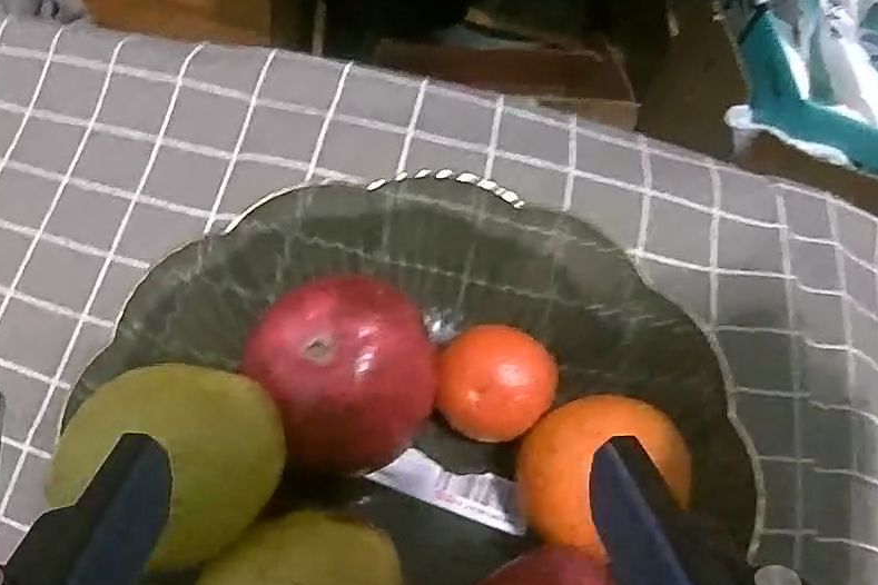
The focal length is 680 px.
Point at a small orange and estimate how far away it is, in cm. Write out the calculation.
Position in the image: (494, 376)
Edge pixels: (494, 441), (500, 324)
Apparent size = √((500 − 494)² + (441 − 324)²) = 117 px
Actual size ≈ 4.3 cm
Distance = focal length × actual size ÷ apparent size = 680 × 4.3 ÷ 117 = 25.0 cm
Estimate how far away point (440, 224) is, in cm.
30.7
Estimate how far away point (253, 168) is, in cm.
32.1
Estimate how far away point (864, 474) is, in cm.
24.6
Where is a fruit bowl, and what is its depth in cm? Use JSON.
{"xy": [476, 256], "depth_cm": 30.5}
